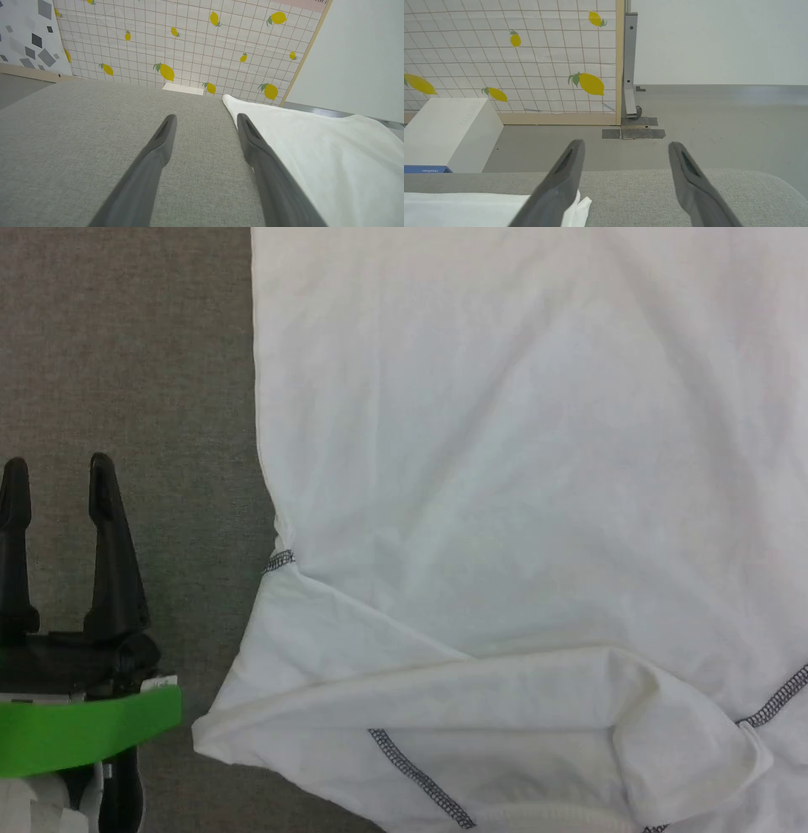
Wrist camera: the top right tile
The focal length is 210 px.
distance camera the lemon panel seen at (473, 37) 63.7 cm.
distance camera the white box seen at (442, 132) 67.6 cm.
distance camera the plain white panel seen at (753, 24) 72.7 cm.
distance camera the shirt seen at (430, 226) 24.9 cm.
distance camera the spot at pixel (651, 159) 73.9 cm.
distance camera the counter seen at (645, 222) 24.9 cm.
